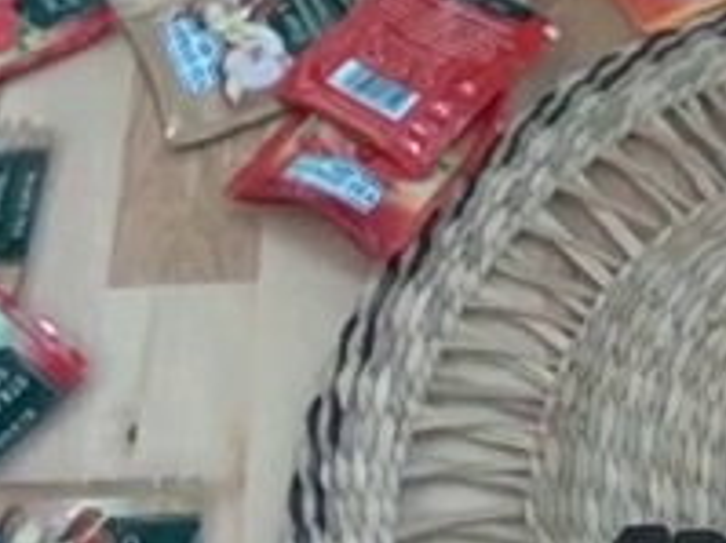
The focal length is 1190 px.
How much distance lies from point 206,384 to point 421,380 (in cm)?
6.3

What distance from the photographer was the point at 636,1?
410 mm

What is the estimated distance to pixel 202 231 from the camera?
1.265ft

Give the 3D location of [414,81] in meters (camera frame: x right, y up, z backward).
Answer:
(0.018, 0.061, -0.391)

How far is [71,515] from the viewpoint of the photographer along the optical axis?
0.34 m

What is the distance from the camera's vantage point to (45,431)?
356 mm

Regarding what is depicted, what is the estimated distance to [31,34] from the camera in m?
0.43

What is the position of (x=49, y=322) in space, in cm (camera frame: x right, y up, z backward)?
(-9.2, -1.6, -37.5)

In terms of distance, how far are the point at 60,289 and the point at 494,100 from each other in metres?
0.15

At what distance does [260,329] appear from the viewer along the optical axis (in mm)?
365

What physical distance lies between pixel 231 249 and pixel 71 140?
0.234 ft

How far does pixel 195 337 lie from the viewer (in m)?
0.37

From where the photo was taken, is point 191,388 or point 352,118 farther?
point 352,118

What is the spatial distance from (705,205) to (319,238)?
121 mm

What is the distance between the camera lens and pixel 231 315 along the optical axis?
1.209 ft

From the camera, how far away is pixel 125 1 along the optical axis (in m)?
0.44

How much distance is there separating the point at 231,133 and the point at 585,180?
0.12 metres

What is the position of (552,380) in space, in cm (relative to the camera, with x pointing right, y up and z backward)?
(5.6, -3.2, -34.0)
